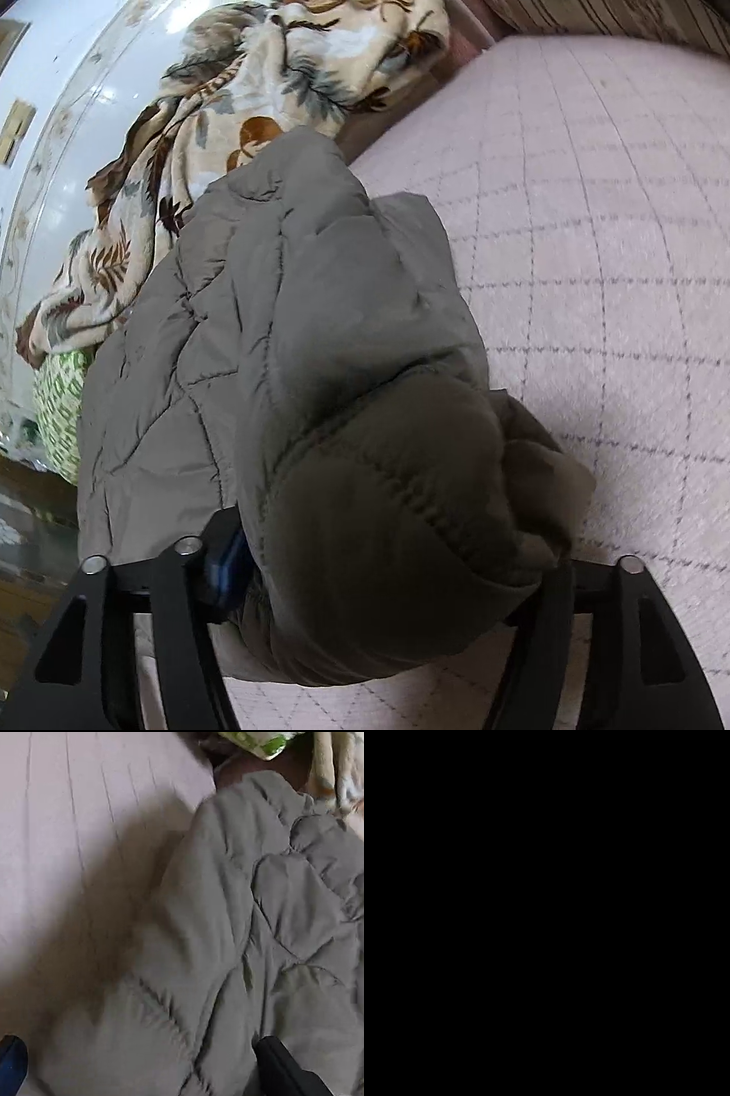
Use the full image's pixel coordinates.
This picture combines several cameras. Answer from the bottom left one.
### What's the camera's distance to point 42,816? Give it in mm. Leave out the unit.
177

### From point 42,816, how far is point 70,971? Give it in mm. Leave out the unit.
101

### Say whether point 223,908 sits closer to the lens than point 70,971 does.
Yes

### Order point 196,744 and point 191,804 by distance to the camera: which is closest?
point 191,804

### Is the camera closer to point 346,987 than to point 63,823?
Yes

